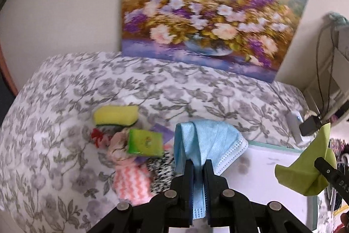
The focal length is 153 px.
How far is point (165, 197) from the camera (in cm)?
7.5
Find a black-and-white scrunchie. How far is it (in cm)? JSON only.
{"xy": [161, 173], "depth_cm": 25.1}
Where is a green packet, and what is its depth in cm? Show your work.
Location: (144, 142)
Opposite edges: (144, 157), (147, 130)
Apparent size = sqrt((147 - 144)^2 + (157 - 130)^2) = 27 px
Real size ≈ 4.8 cm
Depth = focal length * real size / apparent size = 153 * 4.8 / 27 = 27.2 cm
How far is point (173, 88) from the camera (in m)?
0.406
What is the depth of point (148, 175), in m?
0.261
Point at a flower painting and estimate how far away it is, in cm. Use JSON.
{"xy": [209, 11], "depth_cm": 36.4}
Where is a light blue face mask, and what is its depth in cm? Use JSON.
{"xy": [206, 143], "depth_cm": 12.5}
